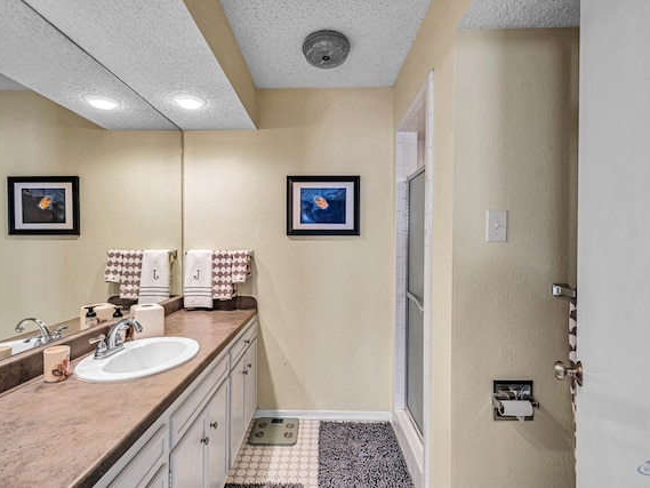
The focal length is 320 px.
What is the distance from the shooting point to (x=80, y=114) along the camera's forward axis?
4.70 feet

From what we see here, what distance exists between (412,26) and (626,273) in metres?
1.52

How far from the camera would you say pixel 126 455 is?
834 millimetres

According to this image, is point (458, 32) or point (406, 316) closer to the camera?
point (458, 32)

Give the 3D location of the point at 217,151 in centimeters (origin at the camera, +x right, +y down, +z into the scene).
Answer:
(-77, -66, 228)

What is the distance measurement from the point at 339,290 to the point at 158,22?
1.75 metres

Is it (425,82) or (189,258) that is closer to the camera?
(425,82)

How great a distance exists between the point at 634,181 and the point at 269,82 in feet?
6.81

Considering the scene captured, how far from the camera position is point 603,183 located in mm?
744

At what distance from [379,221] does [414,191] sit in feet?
1.07

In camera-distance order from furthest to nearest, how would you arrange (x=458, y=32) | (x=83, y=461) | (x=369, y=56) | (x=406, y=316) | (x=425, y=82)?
(x=406, y=316) → (x=369, y=56) → (x=425, y=82) → (x=458, y=32) → (x=83, y=461)

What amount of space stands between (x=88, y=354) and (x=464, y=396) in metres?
1.55

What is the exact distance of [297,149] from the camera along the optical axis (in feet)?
7.47

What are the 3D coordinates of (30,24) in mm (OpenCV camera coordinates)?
(-1058, -787, 1130)

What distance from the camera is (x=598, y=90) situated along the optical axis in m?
0.76

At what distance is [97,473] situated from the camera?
2.32 feet

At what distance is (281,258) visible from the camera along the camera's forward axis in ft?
7.51

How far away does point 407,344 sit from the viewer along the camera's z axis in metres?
2.23

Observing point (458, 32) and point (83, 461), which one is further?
point (458, 32)

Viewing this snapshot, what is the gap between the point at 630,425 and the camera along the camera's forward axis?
66 cm

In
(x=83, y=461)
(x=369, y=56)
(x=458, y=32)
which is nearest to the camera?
(x=83, y=461)

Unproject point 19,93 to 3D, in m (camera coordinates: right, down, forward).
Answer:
(-1.11, -0.55, 1.14)

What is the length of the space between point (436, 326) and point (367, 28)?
1495 mm
